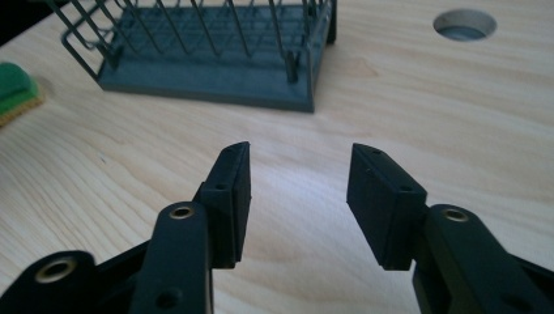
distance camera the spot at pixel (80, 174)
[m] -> 0.24 metres
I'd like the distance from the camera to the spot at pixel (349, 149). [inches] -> 8 inches
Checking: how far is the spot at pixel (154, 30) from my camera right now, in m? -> 0.29 metres
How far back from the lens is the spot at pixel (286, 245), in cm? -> 17 centimetres
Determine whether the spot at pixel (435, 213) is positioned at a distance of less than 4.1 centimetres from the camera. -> no
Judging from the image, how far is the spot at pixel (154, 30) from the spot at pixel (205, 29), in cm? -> 8 centimetres
